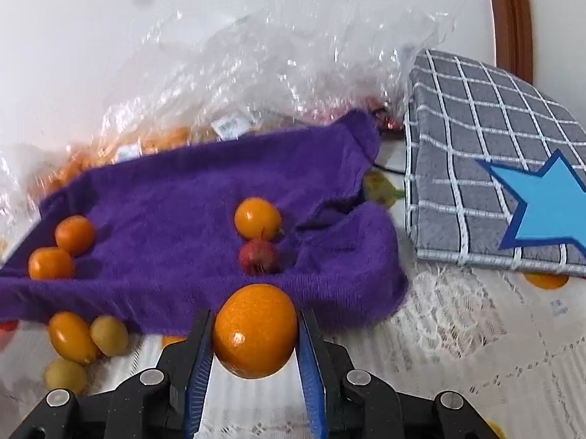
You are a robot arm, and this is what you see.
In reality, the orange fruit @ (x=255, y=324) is one inch wide.
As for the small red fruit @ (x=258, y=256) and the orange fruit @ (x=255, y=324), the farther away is the small red fruit.
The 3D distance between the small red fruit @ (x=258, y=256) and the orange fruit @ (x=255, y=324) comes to four inches.
